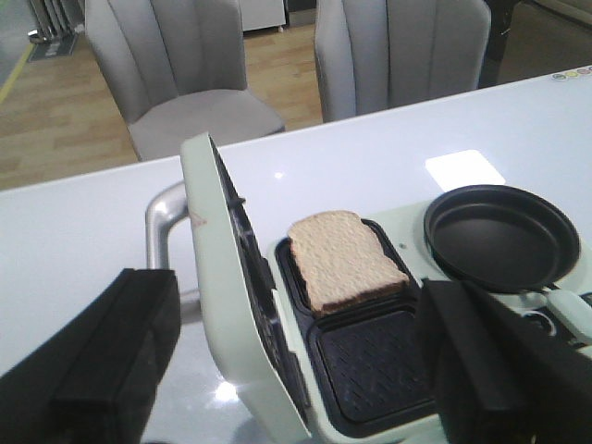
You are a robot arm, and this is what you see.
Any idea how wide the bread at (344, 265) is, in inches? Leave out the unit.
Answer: 3.8
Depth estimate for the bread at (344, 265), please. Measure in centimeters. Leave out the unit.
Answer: 50.1
